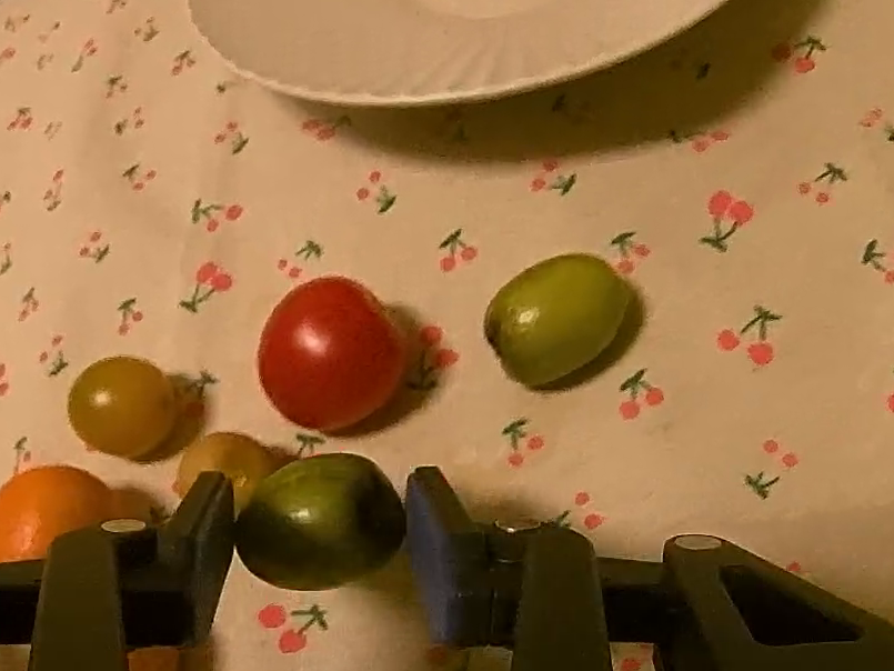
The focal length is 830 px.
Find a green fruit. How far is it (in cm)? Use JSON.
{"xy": [323, 518], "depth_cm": 12.9}
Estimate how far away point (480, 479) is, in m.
0.19
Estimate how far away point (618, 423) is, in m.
0.18
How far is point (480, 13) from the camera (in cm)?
27.1
